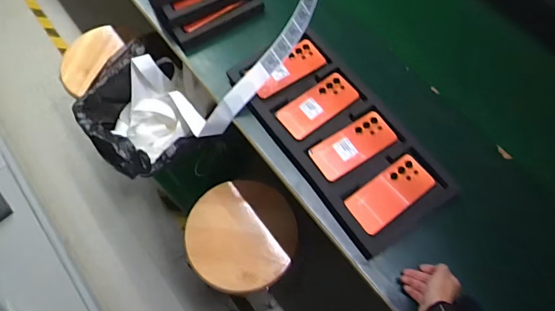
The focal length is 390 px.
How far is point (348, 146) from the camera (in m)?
0.790
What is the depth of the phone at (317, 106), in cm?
82.8
